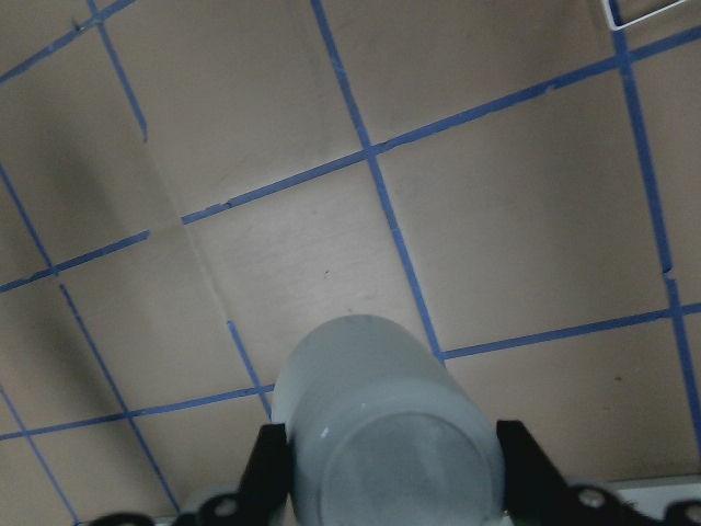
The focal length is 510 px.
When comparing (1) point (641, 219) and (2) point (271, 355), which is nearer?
(1) point (641, 219)

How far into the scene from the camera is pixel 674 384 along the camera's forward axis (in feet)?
1.702

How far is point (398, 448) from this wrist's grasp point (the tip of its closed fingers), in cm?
2.9

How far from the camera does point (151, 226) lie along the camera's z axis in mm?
634

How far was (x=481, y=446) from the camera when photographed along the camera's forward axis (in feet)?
0.443

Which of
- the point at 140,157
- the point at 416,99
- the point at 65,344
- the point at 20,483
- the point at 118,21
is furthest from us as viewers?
the point at 20,483

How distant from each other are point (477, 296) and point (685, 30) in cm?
29.7

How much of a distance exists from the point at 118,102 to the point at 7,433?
64.9cm

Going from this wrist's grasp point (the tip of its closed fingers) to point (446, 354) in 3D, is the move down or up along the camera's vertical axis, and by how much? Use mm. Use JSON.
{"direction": "down", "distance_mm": 44}

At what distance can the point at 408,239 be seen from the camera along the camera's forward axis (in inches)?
21.49

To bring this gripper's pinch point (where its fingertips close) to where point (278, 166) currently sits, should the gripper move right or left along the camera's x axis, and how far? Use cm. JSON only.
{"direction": "left", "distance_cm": 9.3}

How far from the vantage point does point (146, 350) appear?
2.332ft

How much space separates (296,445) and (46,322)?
0.747 metres

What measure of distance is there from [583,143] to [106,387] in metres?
0.713

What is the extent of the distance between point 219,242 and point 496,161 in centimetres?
33.2

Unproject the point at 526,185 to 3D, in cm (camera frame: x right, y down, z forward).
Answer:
(16.8, -7.7, 49.2)

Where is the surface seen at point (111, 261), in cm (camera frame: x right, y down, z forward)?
(-31.8, -0.5, 67.2)

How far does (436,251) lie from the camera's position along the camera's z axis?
0.542 meters

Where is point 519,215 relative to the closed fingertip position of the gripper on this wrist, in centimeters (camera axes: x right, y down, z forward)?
(15.4, -10.7, 34.4)

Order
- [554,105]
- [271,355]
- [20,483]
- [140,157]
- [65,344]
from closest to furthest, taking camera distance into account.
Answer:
[554,105] → [140,157] → [271,355] → [65,344] → [20,483]

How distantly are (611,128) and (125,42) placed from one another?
506 millimetres

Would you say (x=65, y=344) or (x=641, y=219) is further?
(x=65, y=344)

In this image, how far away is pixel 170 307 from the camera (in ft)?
2.204

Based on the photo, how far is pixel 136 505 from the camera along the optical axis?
839 mm

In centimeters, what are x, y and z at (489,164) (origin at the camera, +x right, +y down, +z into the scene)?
(13.3, -9.8, 49.5)

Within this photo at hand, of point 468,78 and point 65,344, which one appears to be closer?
point 468,78

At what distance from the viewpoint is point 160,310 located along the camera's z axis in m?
0.678
